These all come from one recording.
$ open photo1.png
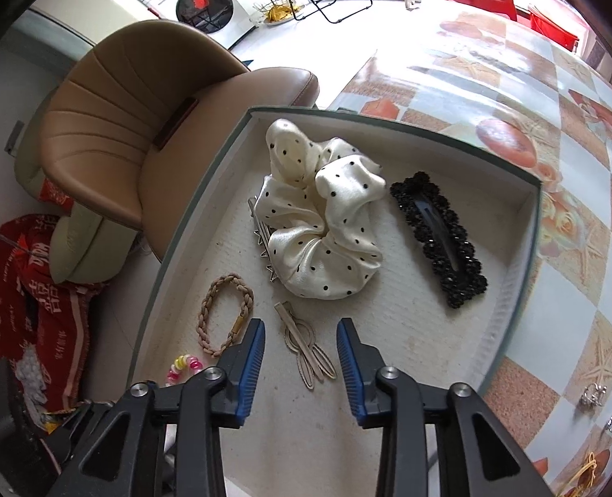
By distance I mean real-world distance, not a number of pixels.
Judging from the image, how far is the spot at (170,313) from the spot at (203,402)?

around 14.5 cm

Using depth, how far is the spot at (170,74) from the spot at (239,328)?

around 70.3 cm

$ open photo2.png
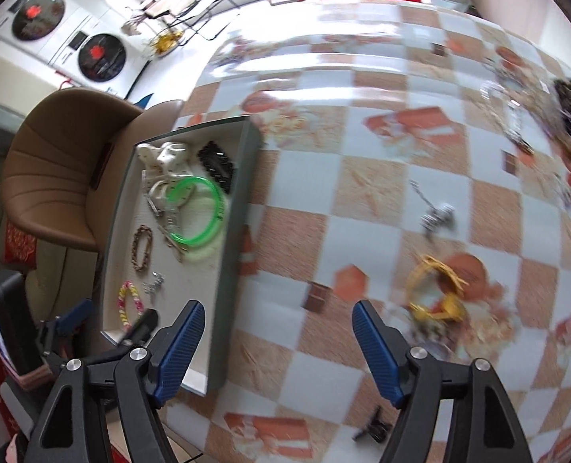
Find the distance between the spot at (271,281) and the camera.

around 22.8 cm

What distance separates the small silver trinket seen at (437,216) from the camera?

around 18.6 cm

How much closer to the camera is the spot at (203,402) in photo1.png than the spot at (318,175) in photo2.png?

17.4 cm

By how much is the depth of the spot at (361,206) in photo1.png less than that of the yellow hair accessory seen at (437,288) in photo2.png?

4.5 cm

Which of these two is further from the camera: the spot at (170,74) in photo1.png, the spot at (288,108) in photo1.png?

the spot at (170,74) in photo1.png

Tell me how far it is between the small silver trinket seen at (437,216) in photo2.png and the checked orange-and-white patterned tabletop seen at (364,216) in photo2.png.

around 6.9 cm

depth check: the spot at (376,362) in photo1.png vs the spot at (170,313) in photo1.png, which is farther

the spot at (170,313) in photo1.png

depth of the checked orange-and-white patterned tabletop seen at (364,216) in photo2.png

around 21.1 cm

